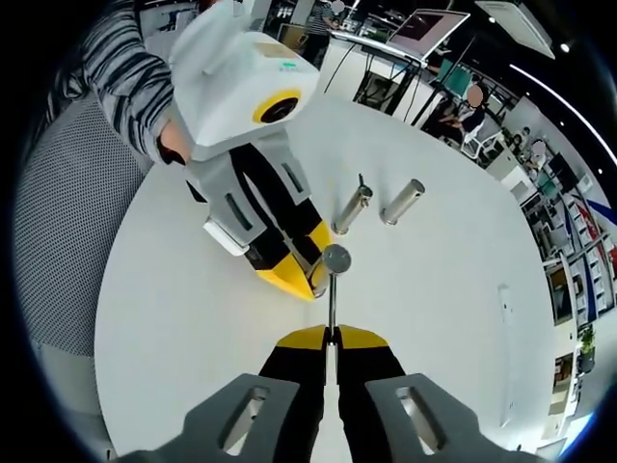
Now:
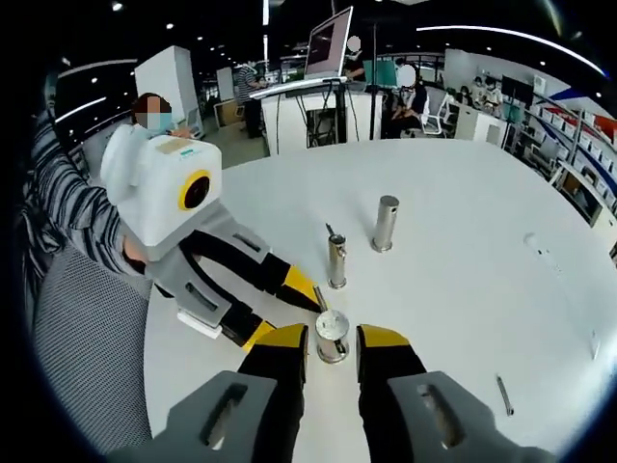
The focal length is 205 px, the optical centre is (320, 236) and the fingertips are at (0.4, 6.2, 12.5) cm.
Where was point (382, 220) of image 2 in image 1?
[402, 197]
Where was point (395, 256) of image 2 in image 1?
[396, 234]
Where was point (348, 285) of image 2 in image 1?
[346, 236]
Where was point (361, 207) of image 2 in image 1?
[384, 177]
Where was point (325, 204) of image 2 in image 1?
[355, 158]
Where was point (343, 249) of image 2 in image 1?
[367, 202]
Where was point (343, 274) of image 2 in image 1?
[349, 224]
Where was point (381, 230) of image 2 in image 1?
[396, 205]
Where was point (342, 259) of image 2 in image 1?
[359, 211]
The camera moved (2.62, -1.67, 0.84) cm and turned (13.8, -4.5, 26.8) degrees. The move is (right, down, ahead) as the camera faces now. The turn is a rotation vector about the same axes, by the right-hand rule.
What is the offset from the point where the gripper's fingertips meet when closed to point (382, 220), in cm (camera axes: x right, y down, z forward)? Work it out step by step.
Match in image 1: (402, 197)
Lens distortion: too large to triangulate
Depth by eye ≈ 20.0 cm
Right of the camera ≈ 6.2 cm
Down from the camera ≈ -1.6 cm
Offset = (right, down, depth) − fingertips = (6.2, -1.6, 20.0) − (0.4, 6.2, 12.5) = (5.8, -7.8, 7.5) cm
Is that point where the fingertips would close? no
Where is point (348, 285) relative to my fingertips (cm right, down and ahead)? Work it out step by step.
Match in image 1: (346, 236)
Lens distortion: small
Corrected for the turn = (346, 236) rotated by (-13.8, 4.5, -26.8) degrees = (372, 269)
Shift in x = 372 − 348 = 24 px
Pixels from centre = 372 − 320 = 52 px
Depth = (focal length × move right − pixels from centre × move ahead) ÷ shift = (205 × 2.62 − 52 × 0.84) ÷ 24 = (537.1 − 43.68) ÷ 24 = 493.42 ÷ 24 = 20.6 cm
Right of the camera ≈ 2.8 cm
Down from the camera ≈ 5.1 cm
Offset = (right, down, depth) − fingertips = (2.8, 5.1, 20.6) − (0.4, 6.2, 12.5) = (2.4, -1.1, 8.1) cm
Is that point where the fingertips would close? no
